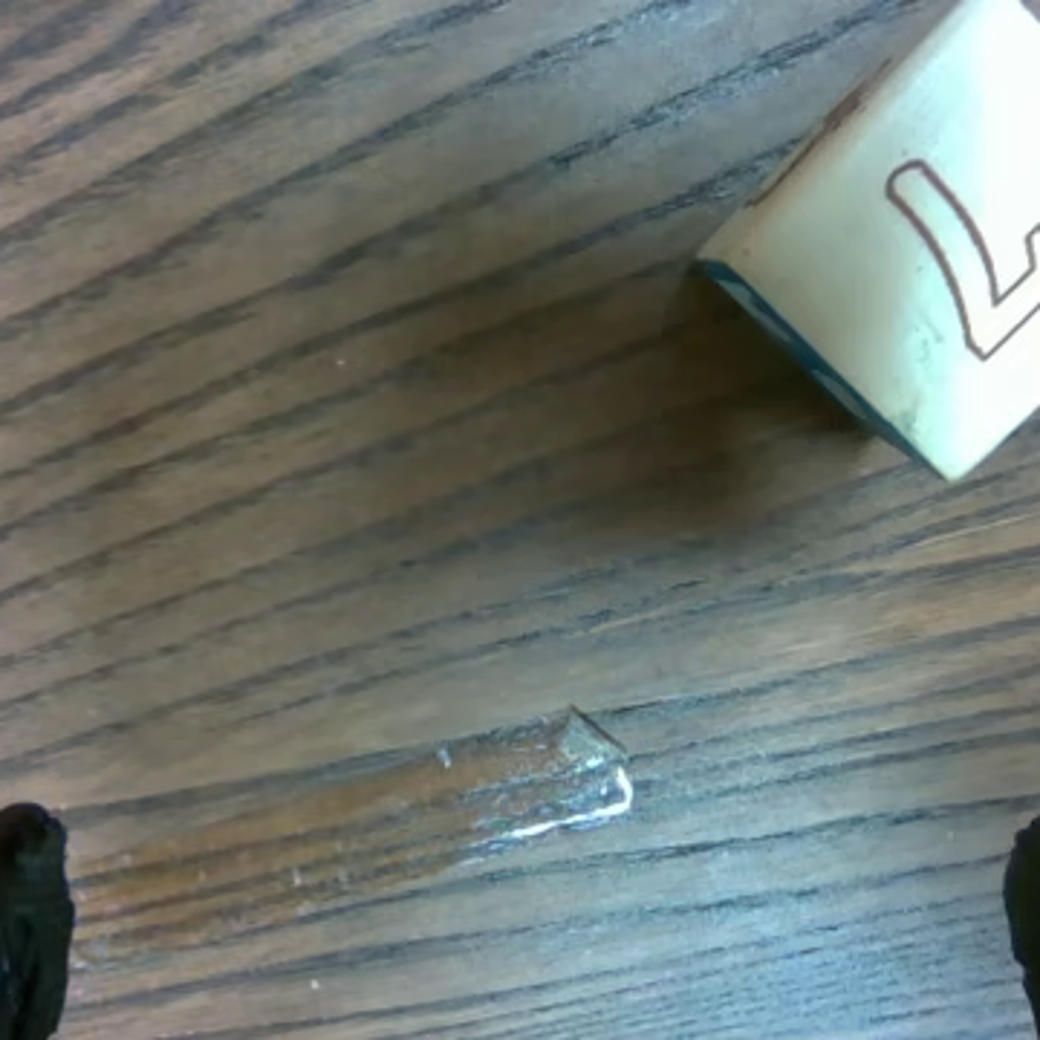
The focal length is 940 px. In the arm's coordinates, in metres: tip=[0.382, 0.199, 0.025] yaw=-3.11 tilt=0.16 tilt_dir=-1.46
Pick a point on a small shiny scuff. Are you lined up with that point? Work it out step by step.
Small shiny scuff: pixel (544, 787)
Spot straight below the gripper: (564, 717)
Gap right in the image ≈ -0.002 m
Gap up in the image ≈ -0.011 m
Image right, in the arm's axes = (cos(yaw), sin(yaw)) = (cos(-3.11), sin(-3.11)) = (-1.000, -0.032)
Image up, in the arm's axes = (-sin(yaw), cos(yaw)) = (0.032, -1.000)
Move = gap right × image right + gap up × image up = -0.002 × (-1.000, -0.032) + (-0.011) × (0.032, -1.000) = (0.002, 0.011) m
New position = tip + move = (0.382, 0.199) + (0.002, 0.011) = (0.384, 0.210) m
Length of the move = √(0.002² + 0.011²) = 0.011 m
Lined up (within 0.02 m)? 0.011 < 0.02, so yes
